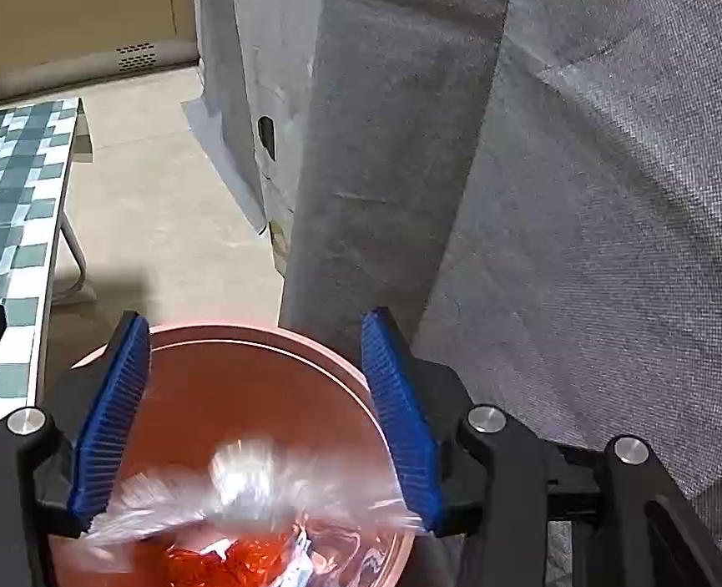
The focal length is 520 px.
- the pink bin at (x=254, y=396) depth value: 15.7in.
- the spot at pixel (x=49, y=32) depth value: 37.6in.
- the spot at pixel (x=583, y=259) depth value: 7.4in.
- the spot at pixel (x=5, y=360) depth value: 10.7in.
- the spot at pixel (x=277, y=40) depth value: 18.5in.
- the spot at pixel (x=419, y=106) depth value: 9.7in.
